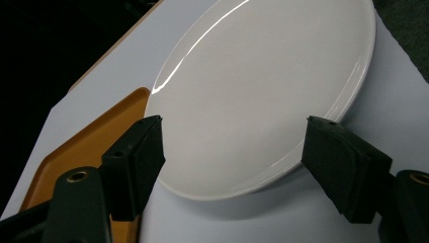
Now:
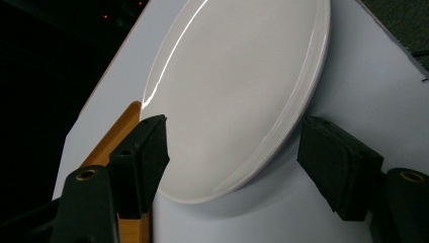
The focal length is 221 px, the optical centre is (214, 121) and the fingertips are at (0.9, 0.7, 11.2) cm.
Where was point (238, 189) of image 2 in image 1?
[246, 194]
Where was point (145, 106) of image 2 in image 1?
[154, 94]
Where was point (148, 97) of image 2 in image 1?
[159, 86]
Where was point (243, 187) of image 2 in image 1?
[253, 193]
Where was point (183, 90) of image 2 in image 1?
[197, 87]
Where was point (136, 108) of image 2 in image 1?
[142, 94]
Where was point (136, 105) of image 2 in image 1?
[142, 91]
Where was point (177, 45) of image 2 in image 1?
[199, 41]
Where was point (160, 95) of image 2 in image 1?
[171, 87]
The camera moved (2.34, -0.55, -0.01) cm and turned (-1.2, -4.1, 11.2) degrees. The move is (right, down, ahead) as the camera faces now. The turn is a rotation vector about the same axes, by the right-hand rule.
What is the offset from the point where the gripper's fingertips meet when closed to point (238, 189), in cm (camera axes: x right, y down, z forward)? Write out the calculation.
Same point in image 1: (246, 194)
Lens distortion: small
Without the rotation = (246, 194) rotated by (1.2, 4.1, -11.2) degrees = (275, 181)
Parallax in x = 275 - 238 = 37 px
Pixels from centre = 275 - 214 = 61 px
Depth = (focal length * move right - pixels from centre * move ahead) / parallax = (221 * 2.34 - 61 * (-0.01)) / 37 = (517.14 - (-0.61)) / 37 = 517.75 / 37 = 14.0 cm
Right of the camera = (x - centre x) * depth / focal length = (238 - 214) * 14.0 / 221 = 1.5 cm
Down from the camera = (y - centre y) * depth / focal length = (189 - 121) * 14.0 / 221 = 4.3 cm
From the fingertips = (right, down, depth) - fingertips = (1.5, 4.3, 14.0) - (0.9, 0.7, 11.2) = (0.6, 3.6, 2.8) cm
Between the fingers? no
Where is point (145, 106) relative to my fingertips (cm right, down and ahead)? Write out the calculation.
Same point in image 1: (154, 94)
Lens distortion: small
Without the rotation = (154, 94) rotated by (1.2, 4.1, -11.2) degrees = (166, 100)
Parallax in x = 166 - 145 = 21 px
Pixels from centre = 166 - 214 = -48 px
Depth = (focal length * move right - pixels from centre * move ahead) / parallax = (221 * 2.34 - (-48) * (-0.01)) / 21 = (517.14 - 0.48) / 21 = 516.66 / 21 = 24.6 cm
Right of the camera = (x - centre x) * depth / focal length = (145 - 214) * 24.6 / 221 = -7.7 cm
Down from the camera = (y - centre y) * depth / focal length = (106 - 121) * 24.6 / 221 = -1.7 cm
From the fingertips = (right, down, depth) - fingertips = (-7.7, -1.7, 24.6) - (0.9, 0.7, 11.2) = (-8.6, -2.4, 13.4) cm
Between the fingers? no
